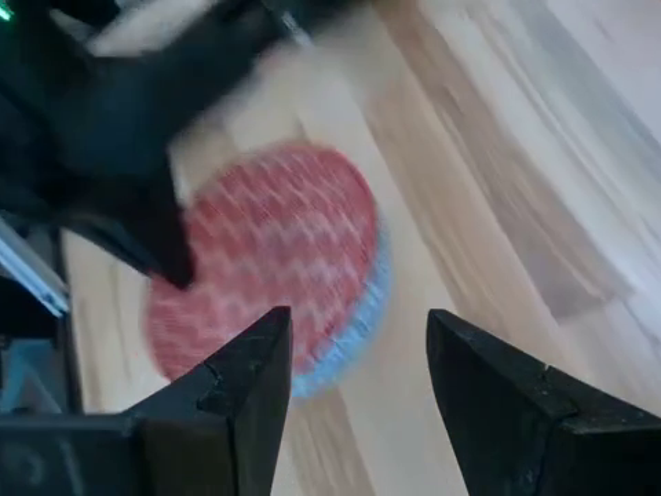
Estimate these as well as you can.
the point at column 201, row 350 range from camera - 21 cm
the point at column 271, row 302 range from camera - 21 cm
the point at column 532, row 288 range from camera - 25 cm
